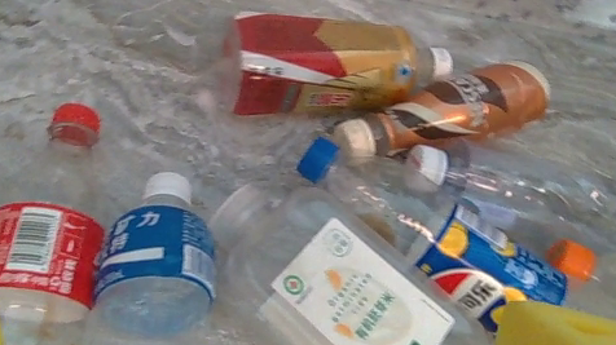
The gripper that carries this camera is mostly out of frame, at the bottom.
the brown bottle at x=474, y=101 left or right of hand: right
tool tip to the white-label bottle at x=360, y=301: 0.202 metres
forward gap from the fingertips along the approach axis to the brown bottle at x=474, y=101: 0.280 metres
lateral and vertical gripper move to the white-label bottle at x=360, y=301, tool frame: right 0.062 metres, down 0.127 metres
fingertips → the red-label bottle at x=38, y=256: 0.187 metres
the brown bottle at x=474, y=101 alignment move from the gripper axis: right 0.167 metres, down 0.062 metres
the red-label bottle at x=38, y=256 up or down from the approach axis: down
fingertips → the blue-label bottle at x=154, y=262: 0.171 metres
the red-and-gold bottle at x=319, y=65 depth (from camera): 0.358 metres
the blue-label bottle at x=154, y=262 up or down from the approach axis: down
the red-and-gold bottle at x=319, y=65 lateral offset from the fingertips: right 0.051 metres
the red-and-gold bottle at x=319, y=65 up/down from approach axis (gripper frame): down 0.035 metres
